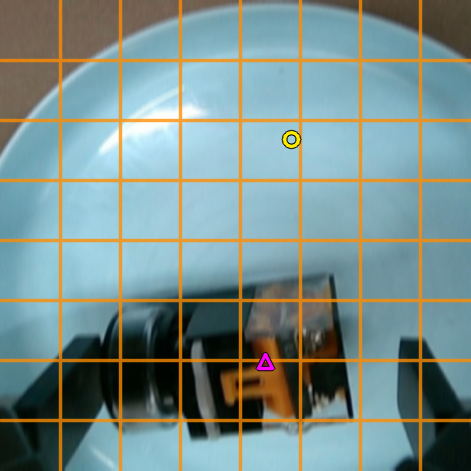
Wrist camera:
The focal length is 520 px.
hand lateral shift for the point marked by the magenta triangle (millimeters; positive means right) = +6
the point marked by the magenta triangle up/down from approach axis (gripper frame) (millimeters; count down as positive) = -16
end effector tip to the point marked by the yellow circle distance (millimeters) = 74
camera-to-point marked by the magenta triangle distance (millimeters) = 134
